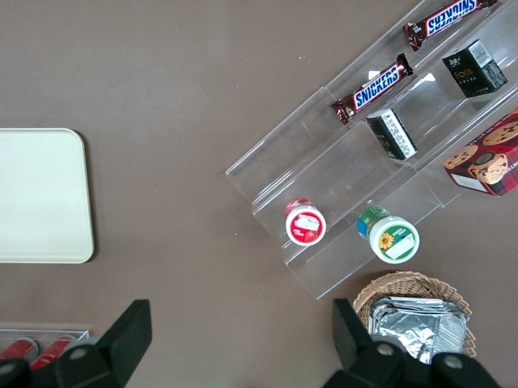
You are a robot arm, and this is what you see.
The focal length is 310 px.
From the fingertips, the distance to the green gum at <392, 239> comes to 26 centimetres.
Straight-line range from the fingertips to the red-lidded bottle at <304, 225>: 28 centimetres.
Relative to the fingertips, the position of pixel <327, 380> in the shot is lower.
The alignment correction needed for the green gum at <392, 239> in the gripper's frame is 16 centimetres right and 3 centimetres down.
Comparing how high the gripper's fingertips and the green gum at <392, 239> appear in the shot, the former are lower.
